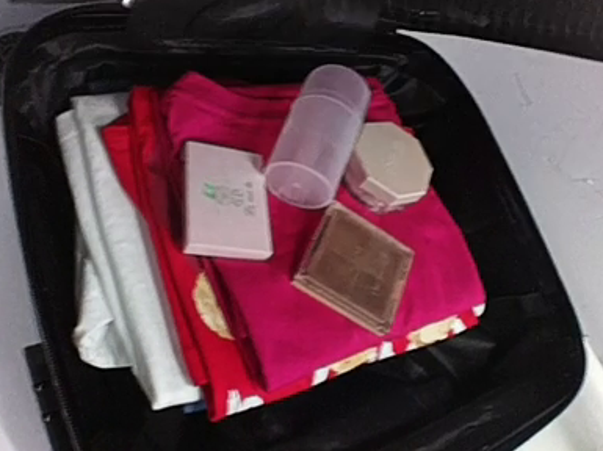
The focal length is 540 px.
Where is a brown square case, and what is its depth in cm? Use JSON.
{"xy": [353, 270], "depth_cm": 33.7}
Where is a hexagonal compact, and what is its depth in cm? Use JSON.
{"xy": [390, 166], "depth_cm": 38.1}
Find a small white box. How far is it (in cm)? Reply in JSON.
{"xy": [227, 199], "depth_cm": 31.6}
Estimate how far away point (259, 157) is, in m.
0.34
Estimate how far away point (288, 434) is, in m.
0.33
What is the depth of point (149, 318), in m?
0.29
